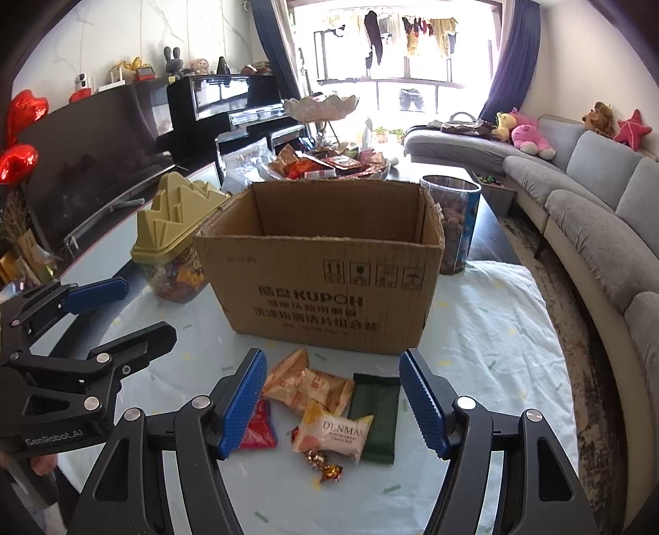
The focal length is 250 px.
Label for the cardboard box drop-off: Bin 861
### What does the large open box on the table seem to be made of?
It seems to be made of brown cardboard.

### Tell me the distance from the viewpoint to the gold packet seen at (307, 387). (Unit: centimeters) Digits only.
21.6

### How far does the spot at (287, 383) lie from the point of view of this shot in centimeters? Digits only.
21.8

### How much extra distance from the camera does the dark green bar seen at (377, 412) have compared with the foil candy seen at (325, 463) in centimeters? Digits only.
3.7

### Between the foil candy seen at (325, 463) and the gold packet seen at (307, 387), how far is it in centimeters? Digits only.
7.4

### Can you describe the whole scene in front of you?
I'm looking at a living room table covered with a pale cloth, with an open cardboard box and a small pile of wrapped snacks between my grippers. Behind it are more snacks and containers, with a grey sofa holding plush toys on the right and a large black screen on the left. Clothes are hanging by a bright window at the back.

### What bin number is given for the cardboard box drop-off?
The bin number given is 861.

